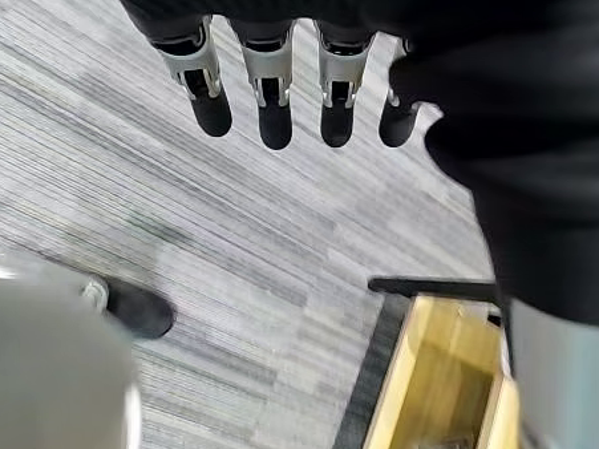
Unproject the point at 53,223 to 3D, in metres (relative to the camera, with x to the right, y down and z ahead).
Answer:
(-0.292, -0.001, 0.496)

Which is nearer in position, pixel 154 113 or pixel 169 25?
pixel 169 25

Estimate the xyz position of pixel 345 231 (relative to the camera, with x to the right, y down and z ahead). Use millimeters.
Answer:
(75, 12, 668)

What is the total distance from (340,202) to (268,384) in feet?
0.970

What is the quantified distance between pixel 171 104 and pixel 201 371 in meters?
0.362

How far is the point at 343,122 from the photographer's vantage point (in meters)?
0.188

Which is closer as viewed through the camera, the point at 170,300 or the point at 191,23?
the point at 191,23

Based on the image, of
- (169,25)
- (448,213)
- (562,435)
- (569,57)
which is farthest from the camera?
(448,213)

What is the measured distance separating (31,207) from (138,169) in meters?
0.129

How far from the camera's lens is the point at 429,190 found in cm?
75.8

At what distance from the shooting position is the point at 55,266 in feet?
1.614

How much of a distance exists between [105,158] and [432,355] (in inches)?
20.41

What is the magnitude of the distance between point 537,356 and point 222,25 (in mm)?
645

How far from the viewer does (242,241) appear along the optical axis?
23.29 inches

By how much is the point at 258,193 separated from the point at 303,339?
0.227 meters

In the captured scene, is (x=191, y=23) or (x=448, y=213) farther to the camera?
(x=448, y=213)

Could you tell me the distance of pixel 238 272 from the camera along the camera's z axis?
0.585m

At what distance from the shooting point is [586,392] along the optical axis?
0.063 metres

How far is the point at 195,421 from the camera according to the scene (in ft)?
1.779

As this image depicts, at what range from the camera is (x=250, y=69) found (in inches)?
6.32

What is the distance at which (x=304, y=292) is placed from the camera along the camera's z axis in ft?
2.055

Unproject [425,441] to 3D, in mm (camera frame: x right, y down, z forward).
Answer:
(173, 299, 574)

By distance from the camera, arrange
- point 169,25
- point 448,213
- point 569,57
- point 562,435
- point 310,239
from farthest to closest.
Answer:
point 448,213 → point 310,239 → point 169,25 → point 562,435 → point 569,57
